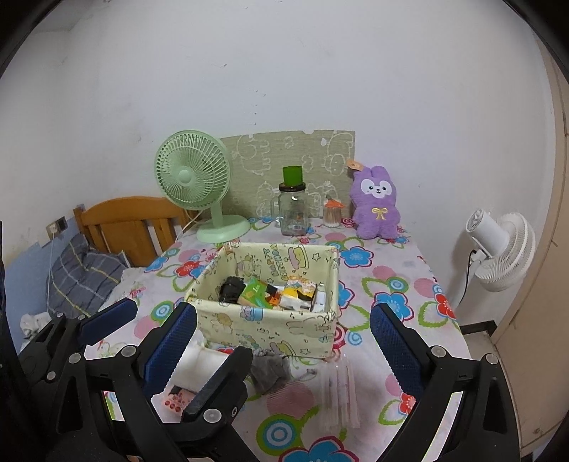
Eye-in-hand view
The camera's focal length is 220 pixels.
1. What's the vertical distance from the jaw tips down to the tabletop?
The tool tip's height over the tabletop is 184 mm.
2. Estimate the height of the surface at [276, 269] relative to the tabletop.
Measured up from the tabletop, the surface at [276, 269] is at 52 mm.
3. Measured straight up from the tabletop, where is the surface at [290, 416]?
The surface at [290, 416] is 0 mm above the tabletop.
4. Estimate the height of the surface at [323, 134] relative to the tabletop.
Measured up from the tabletop, the surface at [323, 134] is at 269 mm.
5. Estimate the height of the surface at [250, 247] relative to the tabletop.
The surface at [250, 247] is 94 mm above the tabletop.
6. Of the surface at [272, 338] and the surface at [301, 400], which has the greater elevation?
Of the surface at [272, 338] and the surface at [301, 400], the surface at [272, 338] is higher.
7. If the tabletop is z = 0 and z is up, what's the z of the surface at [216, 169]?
Relative to the tabletop, the height of the surface at [216, 169] is 210 mm.
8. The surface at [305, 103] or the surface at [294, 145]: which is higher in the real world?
The one that's higher is the surface at [305, 103].
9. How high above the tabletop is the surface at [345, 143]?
Measured up from the tabletop, the surface at [345, 143] is at 241 mm.
